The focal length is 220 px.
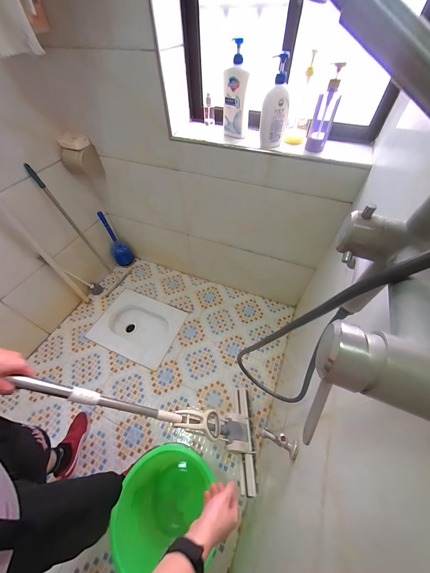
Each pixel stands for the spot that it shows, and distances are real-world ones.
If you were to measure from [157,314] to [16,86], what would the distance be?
4.167 feet

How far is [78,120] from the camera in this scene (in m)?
1.021

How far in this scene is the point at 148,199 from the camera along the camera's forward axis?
129.3cm

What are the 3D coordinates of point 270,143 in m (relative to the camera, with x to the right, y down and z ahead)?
(0.213, -0.549, 0.833)

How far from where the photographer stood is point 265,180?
94.6cm

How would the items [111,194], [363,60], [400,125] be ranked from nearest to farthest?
1. [363,60]
2. [400,125]
3. [111,194]

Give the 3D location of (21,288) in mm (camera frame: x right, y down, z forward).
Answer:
(-1177, 9, 1321)

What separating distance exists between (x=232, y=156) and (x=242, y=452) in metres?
1.134

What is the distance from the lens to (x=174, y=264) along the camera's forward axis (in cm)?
190.4

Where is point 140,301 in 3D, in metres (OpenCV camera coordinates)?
(-0.544, 0.111, 1.588)

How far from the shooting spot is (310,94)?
28.91 inches

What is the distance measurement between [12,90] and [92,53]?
0.408m

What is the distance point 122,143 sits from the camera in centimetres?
108.2

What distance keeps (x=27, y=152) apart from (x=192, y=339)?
1.322m

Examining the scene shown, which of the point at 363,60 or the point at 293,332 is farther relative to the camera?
the point at 293,332

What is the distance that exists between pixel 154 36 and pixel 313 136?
28.78 inches

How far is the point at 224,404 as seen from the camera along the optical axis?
115.8cm

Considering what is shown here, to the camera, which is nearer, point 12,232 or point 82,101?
point 82,101

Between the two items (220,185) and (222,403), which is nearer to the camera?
(220,185)

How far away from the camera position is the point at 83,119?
1021 mm

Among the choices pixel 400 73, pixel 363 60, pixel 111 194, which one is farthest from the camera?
pixel 111 194

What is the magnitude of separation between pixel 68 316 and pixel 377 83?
1932mm

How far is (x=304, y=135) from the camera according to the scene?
0.870 meters
